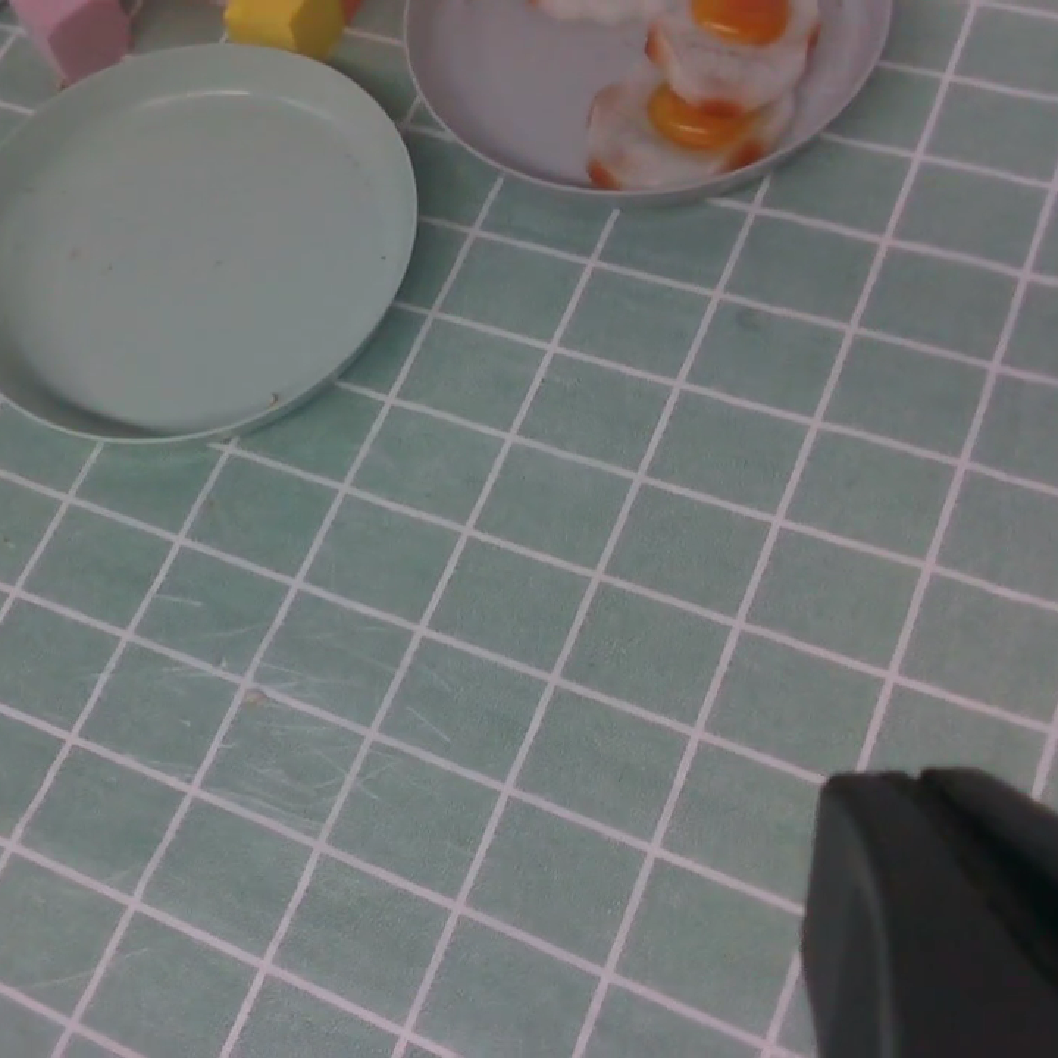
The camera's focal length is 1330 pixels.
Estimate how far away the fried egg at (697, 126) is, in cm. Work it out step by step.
True size: about 7.5 cm
Edge pixels: (587, 126), (786, 126)
Size in pixels = 786 - 587 = 199 px
Distance = focal length * true size / size in pixels = 1330 * 7.5 / 199 = 50.1 cm
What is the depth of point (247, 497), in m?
0.493
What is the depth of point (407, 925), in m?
0.416
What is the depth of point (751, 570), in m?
0.446
